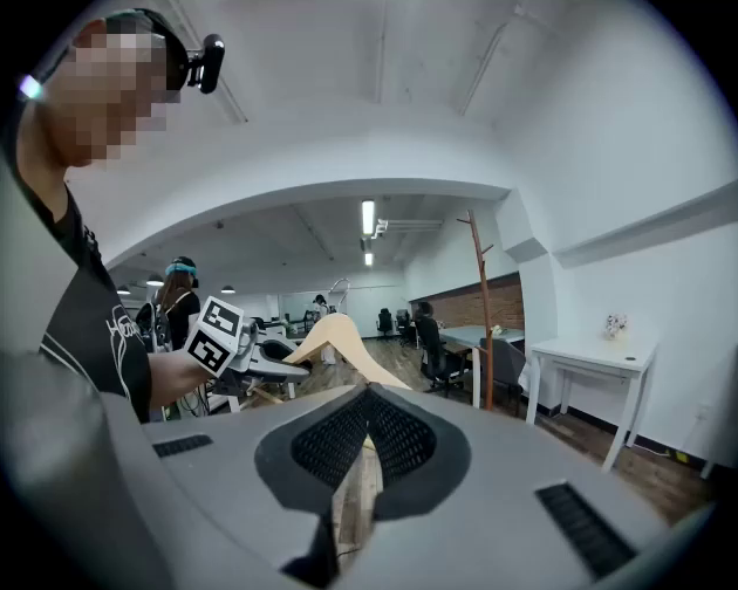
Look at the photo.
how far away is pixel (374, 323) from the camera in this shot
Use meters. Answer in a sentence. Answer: From where the picture was taken, pixel (374, 323) is about 5.384 m away.
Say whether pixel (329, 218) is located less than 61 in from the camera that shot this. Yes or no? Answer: no
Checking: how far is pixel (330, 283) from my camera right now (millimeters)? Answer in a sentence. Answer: In this image, the depth of pixel (330, 283) is roughly 5124 mm.
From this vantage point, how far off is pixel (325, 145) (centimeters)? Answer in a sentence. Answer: Looking through the camera, pixel (325, 145) is about 123.2 cm away.
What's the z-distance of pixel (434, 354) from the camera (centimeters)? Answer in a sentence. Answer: The estimated depth of pixel (434, 354) from the camera is 174.7 cm.
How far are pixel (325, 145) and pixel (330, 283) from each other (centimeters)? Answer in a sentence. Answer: The straight-line distance between pixel (325, 145) and pixel (330, 283) is 407.4 cm.
